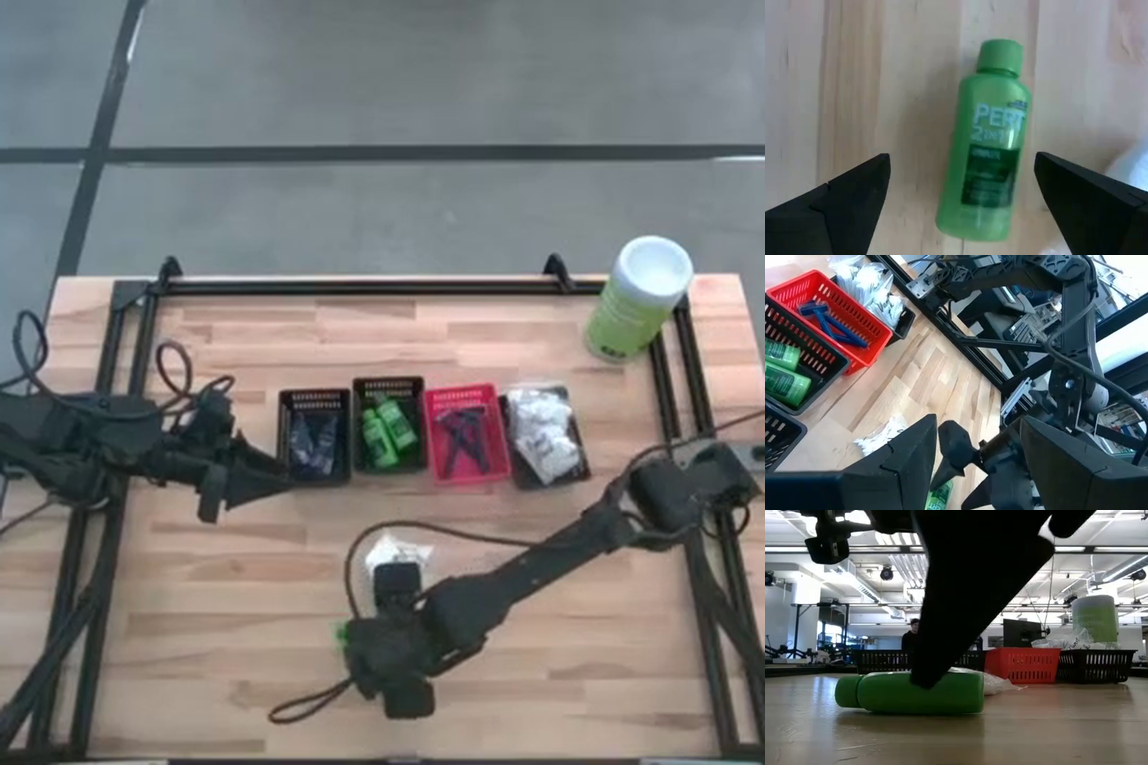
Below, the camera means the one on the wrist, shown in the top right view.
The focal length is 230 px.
> Fingertips to the green bottle at 988,139: how far in millimeters?
16
> Is the white packet at 1146,159 less than 100 millimeters from the gripper's fingertips? (Y/N)
Y.
